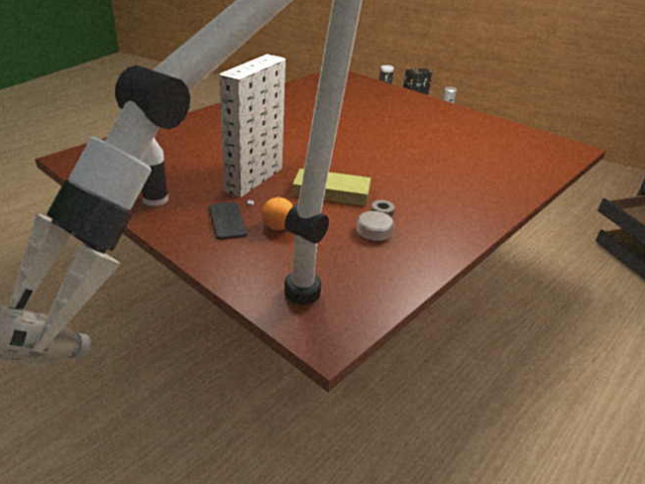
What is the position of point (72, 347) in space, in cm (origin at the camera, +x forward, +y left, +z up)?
(58.9, 28.7, -12.1)

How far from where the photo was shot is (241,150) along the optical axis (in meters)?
1.295

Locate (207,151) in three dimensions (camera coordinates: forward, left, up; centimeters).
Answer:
(157.5, 34.7, 27.3)

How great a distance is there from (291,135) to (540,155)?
30.47 inches

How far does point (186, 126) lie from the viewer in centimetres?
171.4

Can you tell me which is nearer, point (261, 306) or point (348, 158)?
point (261, 306)

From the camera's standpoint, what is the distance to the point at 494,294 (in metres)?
2.113

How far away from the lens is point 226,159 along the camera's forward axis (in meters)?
1.327

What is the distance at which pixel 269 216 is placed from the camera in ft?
3.974

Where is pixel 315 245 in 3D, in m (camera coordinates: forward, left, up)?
(0.991, 0.014, -0.006)

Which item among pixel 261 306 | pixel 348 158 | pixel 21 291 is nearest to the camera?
pixel 21 291

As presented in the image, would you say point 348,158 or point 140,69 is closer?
point 140,69

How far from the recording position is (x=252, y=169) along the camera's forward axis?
1.370 m

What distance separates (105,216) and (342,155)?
1141mm

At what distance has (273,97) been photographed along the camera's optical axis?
1.349 meters

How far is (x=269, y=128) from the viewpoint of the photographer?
138.2 centimetres

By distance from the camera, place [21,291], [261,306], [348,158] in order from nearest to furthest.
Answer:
[21,291] < [261,306] < [348,158]

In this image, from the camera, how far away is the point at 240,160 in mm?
1306

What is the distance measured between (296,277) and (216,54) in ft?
1.692

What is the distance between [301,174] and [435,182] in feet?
1.240

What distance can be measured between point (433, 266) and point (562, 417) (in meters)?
0.821

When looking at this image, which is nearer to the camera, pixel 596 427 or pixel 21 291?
pixel 21 291

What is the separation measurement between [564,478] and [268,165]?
1.165 meters
